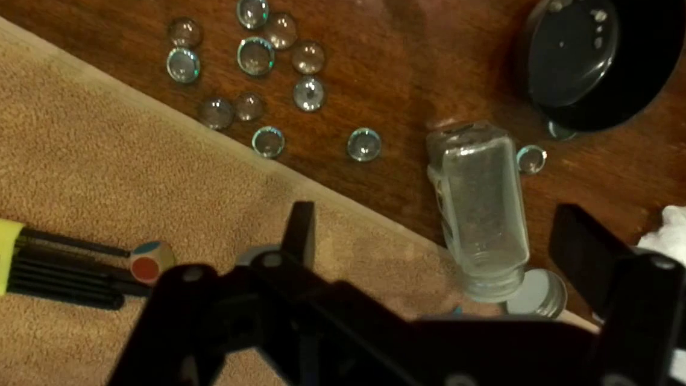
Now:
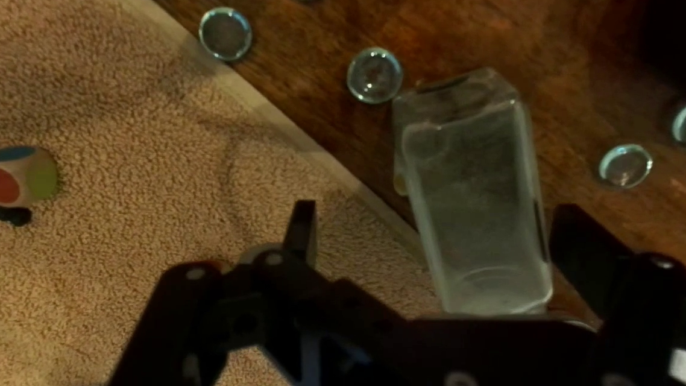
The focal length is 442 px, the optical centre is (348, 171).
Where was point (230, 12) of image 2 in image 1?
[269, 128]
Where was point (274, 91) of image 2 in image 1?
[303, 167]
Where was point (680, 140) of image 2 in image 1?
[556, 136]
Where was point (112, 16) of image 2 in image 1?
[199, 148]
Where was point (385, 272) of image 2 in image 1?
[401, 268]
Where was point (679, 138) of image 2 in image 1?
[554, 135]
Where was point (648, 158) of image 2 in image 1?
[542, 151]
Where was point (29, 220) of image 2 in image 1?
hidden
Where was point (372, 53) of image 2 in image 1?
[360, 132]
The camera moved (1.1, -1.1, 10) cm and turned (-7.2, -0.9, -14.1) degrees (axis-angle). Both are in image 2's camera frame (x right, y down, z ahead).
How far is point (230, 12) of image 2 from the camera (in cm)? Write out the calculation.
Match in image 1: (269, 128)
Lens distortion: small
With the camera's turn undone = (269, 128) rotated by (7.2, 0.9, 14.1) degrees = (294, 54)
Parallax in x = 294 - 230 = 64 px
Pixels from centre = 294 - 348 = -54 px
Depth = (focal length × move right - pixels from centre × move ahead) / parallax = (442 × 1.1 - (-54) × 10) / 64 = (486.2 - (-540)) / 64 = 1026.2 / 64 = 16.0 cm
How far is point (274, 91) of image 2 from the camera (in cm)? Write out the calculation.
Match in image 1: (303, 167)
Lens distortion: small
With the camera's turn undone = (303, 167) rotated by (7.2, 0.9, 14.1) degrees = (319, 102)
Parallax in x = 319 - 274 = 45 px
Pixels from centre = 319 - 348 = -29 px
Depth = (focal length × move right - pixels from centre × move ahead) / parallax = (442 × 1.1 - (-29) × 10) / 45 = (486.2 - (-290)) / 45 = 776.2 / 45 = 17.2 cm
